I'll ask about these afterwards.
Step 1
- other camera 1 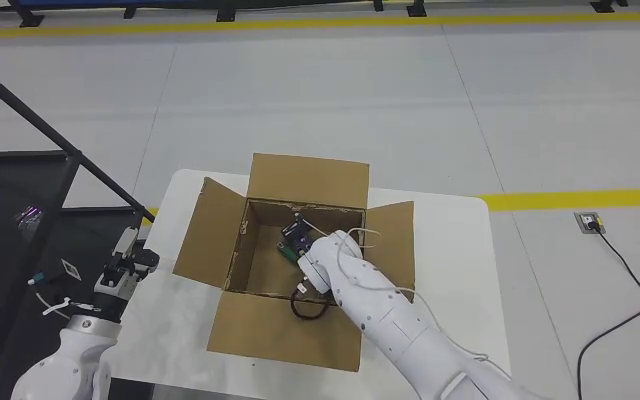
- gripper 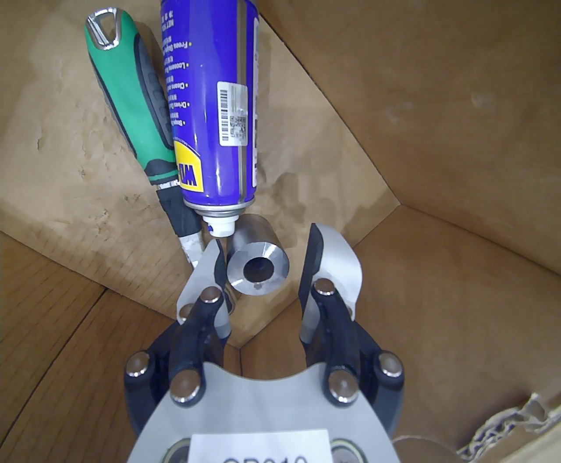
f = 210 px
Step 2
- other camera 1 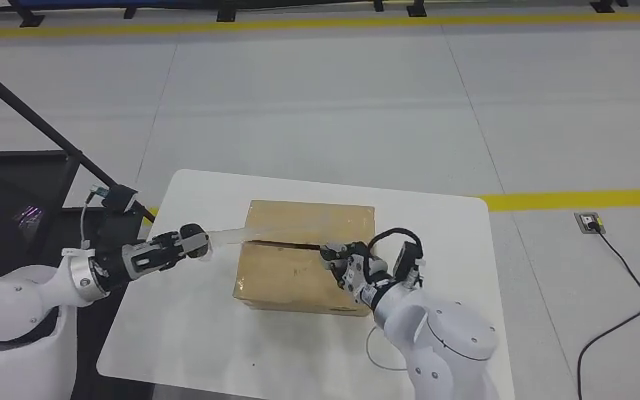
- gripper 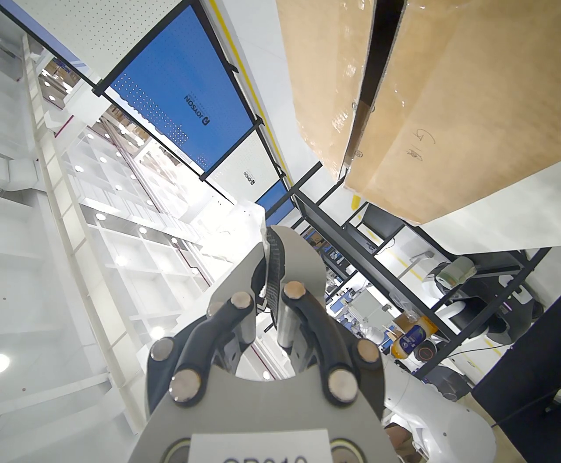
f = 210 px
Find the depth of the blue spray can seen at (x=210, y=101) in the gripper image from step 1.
9.1 cm
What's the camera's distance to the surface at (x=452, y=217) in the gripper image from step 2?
46.5 cm
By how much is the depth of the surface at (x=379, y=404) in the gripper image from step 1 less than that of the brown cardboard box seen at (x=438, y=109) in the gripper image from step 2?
7.4 cm
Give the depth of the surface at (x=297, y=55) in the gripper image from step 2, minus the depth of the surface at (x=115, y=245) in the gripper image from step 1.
5.6 cm
